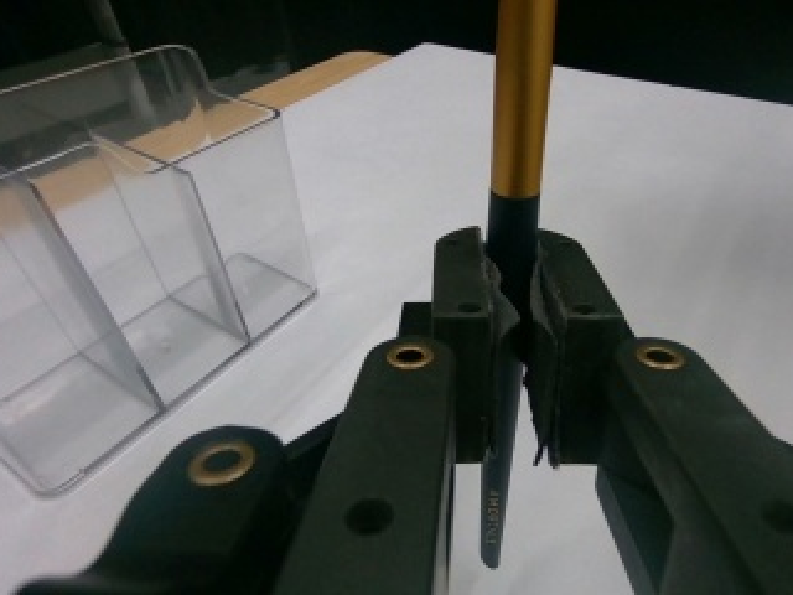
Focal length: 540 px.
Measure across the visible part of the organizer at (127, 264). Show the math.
True span ~ 12.3 cm
Opposite edges: (61, 77), (155, 416)
Apparent span = sqrt((155 - 61)**2 + (416 - 77)**2) = 352 px
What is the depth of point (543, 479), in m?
0.181
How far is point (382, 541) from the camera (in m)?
0.049
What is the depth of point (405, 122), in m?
0.405
